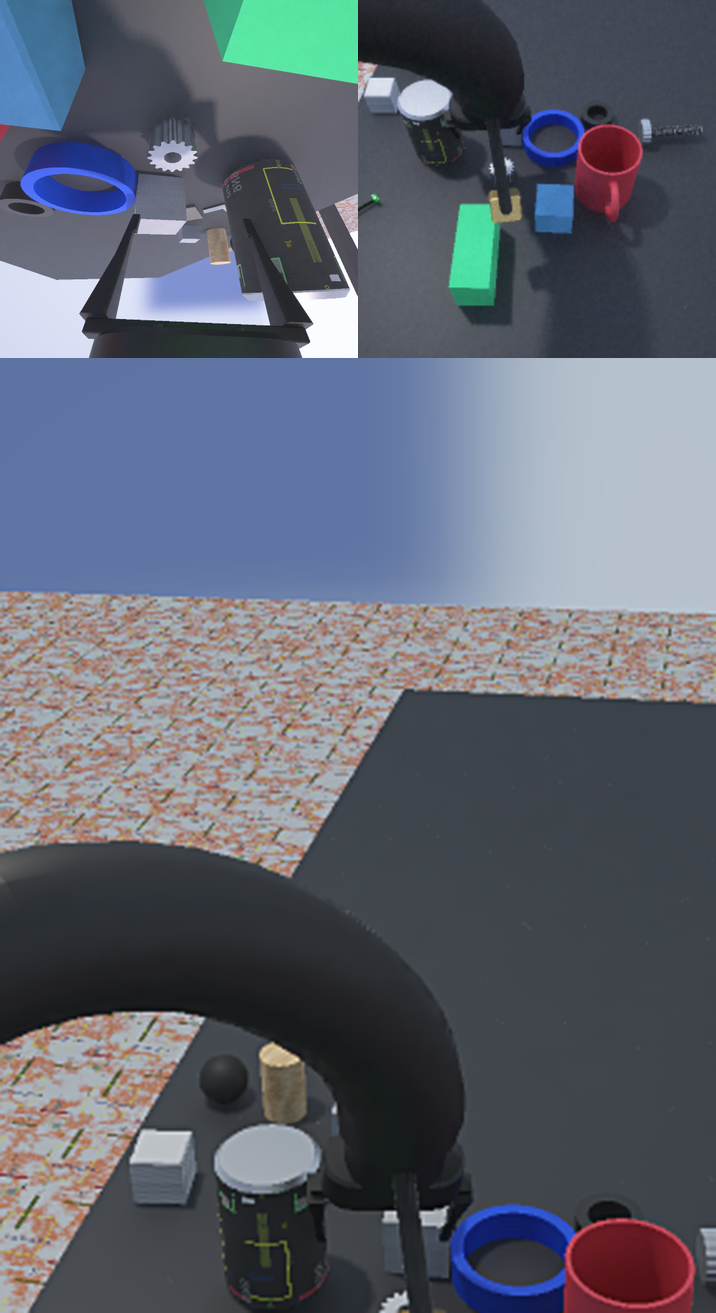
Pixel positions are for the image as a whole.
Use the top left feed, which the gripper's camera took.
* **fingertips to the block located at x=160, y=204 (cm):** 3.9
* **hand lateral shift for the gear (cm; positive means right):** -1.4
* **the roll of tape located at x=80, y=164 sideways distance from gripper (cm; use signs: + is right):** -8.2
* **end effector to the roll of tape located at x=80, y=164 axial (cm):** 1.5
* **sideways offset of the cylinder located at x=218, y=246 from fingertips (cm; use signs: + is right):** 5.8
* **the hex key lateral position vs fingertips (cm; use signs: + is right):** 3.8
